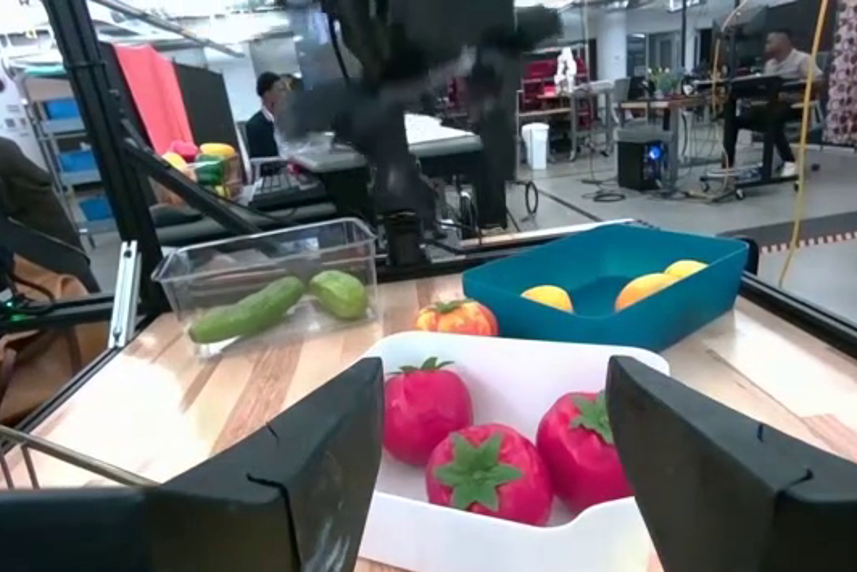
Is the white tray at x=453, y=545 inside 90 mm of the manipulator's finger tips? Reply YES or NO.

NO

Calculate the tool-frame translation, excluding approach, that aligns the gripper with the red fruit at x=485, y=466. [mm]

Shift 11 mm right and 125 mm down.

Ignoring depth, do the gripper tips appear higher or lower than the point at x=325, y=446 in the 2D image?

The gripper tips are higher in the 2D image.

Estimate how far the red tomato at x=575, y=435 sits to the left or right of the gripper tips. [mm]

I'd say 61 mm right.

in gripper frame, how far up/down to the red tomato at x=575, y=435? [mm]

It's 118 mm down.

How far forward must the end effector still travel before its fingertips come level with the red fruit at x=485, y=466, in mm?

Something like 128 mm.

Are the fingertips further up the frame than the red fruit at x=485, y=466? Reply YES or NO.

YES.

